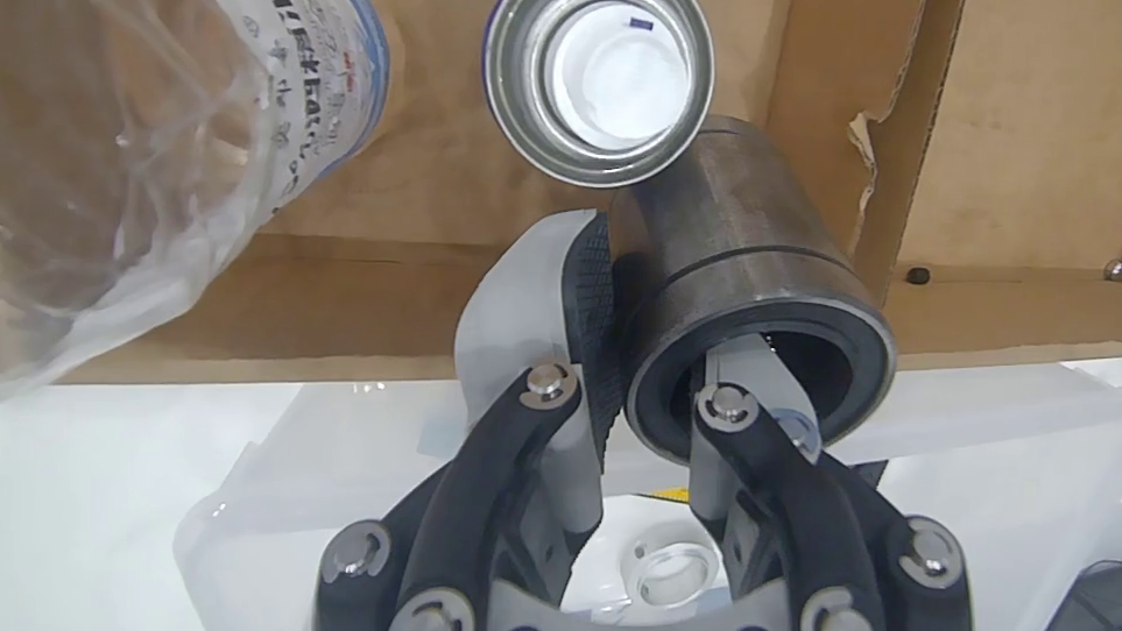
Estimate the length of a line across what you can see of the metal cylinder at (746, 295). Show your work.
Real size: about 5.0 cm
Opposite edges: (624, 372), (833, 241)
Size in the image = sqrt((833 - 624)^2 + (372 - 241)^2) = 247 px
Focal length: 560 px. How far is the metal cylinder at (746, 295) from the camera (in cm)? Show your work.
Distance from the camera = focal length * real size / size in the image = 560 * 5.0 / 247 = 11.3 cm
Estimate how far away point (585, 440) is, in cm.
9.4
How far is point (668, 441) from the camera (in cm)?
12.0
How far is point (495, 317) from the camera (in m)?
0.11
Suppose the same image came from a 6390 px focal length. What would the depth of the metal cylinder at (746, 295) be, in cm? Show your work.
Distance from the camera = focal length * real size / size in the image = 6390 * 5.0 / 247 = 129.4 cm
